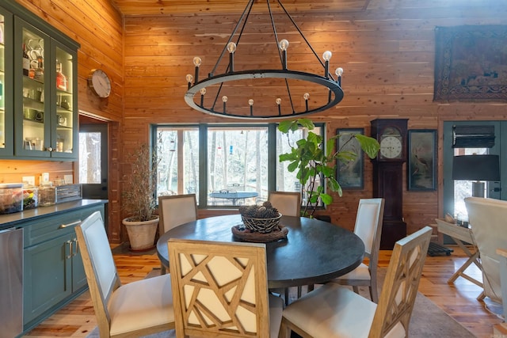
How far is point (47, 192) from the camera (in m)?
2.37
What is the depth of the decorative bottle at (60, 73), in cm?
252.9
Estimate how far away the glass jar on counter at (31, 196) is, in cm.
221.7
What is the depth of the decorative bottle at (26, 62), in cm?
213.7
